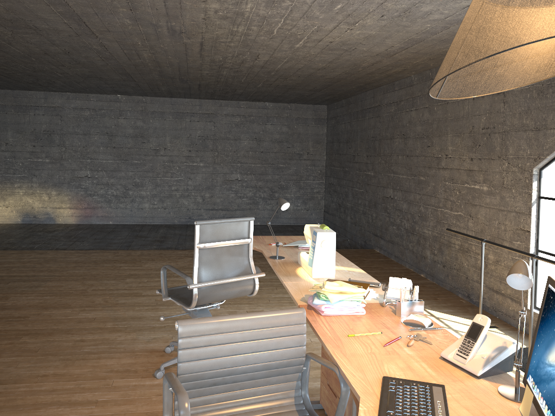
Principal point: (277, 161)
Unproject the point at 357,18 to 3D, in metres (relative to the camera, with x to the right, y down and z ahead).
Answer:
(0.63, -1.12, 3.75)

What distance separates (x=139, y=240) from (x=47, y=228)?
6.94 ft

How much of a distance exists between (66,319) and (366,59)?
3.91 metres

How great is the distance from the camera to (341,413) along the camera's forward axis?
1.58 meters

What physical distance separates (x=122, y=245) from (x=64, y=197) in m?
2.68

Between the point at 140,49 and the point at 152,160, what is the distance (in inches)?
193

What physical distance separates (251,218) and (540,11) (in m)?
2.41

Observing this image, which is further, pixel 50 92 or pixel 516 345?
pixel 50 92

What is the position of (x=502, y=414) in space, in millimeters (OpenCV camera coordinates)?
(622, 700, 1325)

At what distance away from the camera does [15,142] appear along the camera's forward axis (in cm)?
931

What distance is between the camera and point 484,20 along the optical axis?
105cm

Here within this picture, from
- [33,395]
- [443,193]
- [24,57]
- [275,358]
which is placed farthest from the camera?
[24,57]

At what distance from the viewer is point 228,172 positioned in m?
10.0

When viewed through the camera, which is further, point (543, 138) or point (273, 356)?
point (543, 138)

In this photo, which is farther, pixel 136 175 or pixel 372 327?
pixel 136 175

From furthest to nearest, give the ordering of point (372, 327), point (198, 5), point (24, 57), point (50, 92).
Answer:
point (50, 92) → point (24, 57) → point (198, 5) → point (372, 327)

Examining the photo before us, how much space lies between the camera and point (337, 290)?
212 cm

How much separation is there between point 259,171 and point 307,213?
4.52 feet

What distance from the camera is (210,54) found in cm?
533

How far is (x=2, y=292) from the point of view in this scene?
4.69 m

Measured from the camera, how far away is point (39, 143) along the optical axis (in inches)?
369

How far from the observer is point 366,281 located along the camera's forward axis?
104 inches

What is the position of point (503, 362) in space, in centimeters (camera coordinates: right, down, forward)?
(75, 66, 158)
